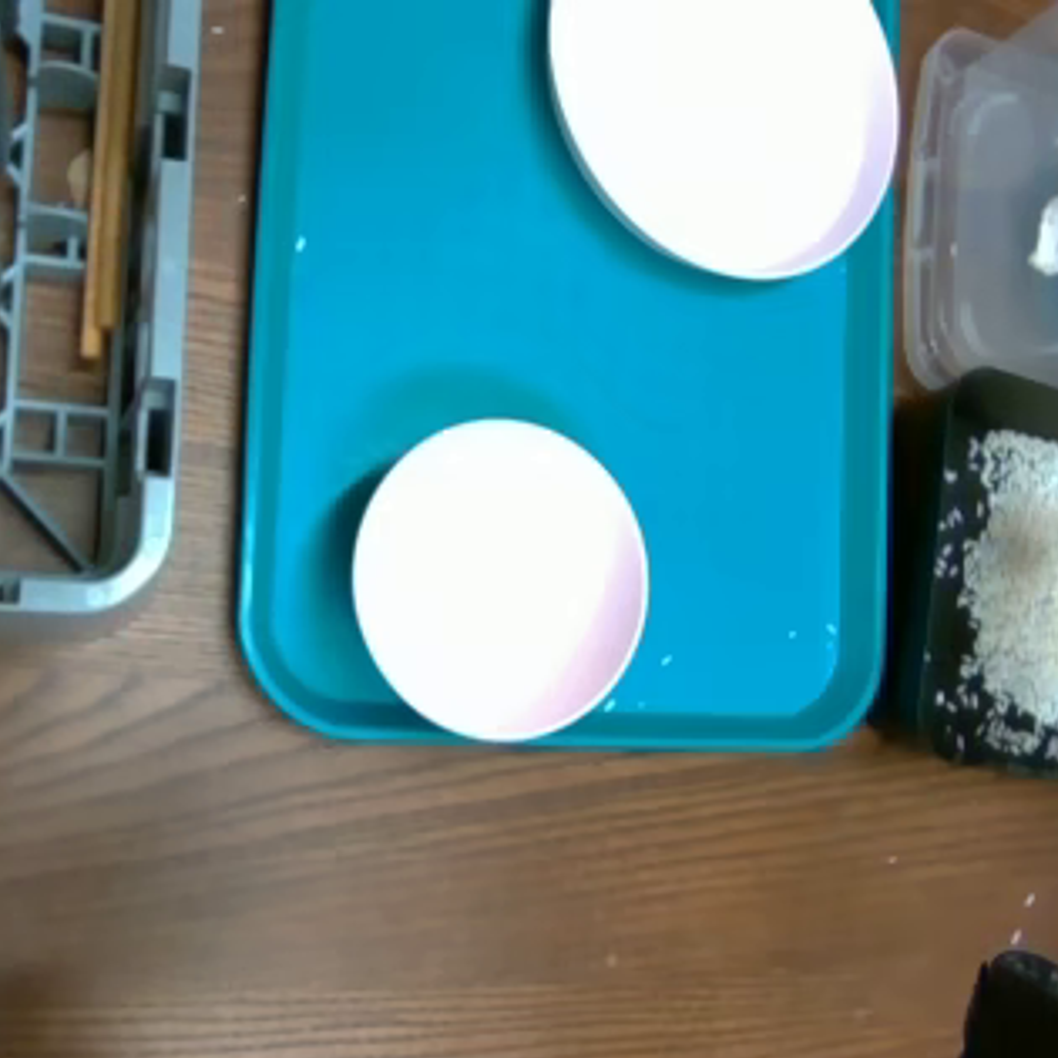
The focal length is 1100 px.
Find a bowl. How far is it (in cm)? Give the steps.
Pixel: (498, 549)
Opposite edges: (500, 421), (500, 740)
Apparent span = 740 − 421 = 319 px
Actual span ≈ 12.1 cm
Distance = focal length × actual span ÷ apparent span = 1100 × 12.1 ÷ 319 = 41.7 cm
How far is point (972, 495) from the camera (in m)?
0.554
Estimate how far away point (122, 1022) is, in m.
0.404
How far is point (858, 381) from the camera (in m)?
0.527
